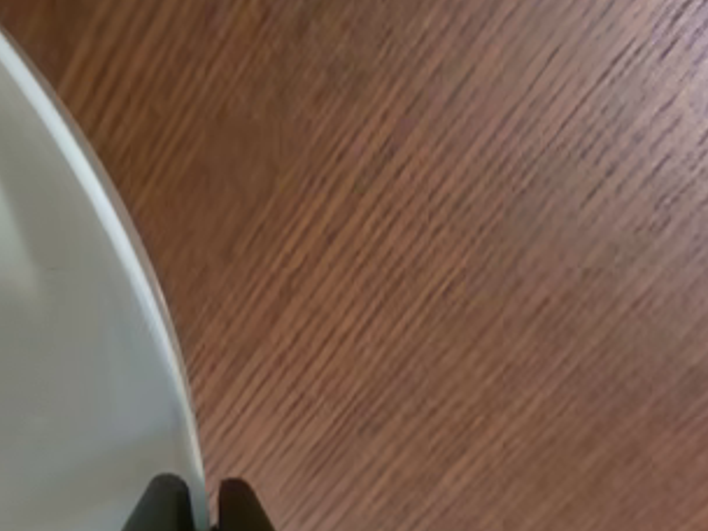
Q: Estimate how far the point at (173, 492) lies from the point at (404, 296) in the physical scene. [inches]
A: 2.8 inches
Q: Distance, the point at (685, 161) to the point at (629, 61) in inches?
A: 0.8 inches
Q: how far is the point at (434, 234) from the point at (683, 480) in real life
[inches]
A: 3.0 inches
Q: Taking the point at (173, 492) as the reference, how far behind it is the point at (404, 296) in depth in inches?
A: 2.4 inches
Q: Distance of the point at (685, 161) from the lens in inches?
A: 5.6 inches
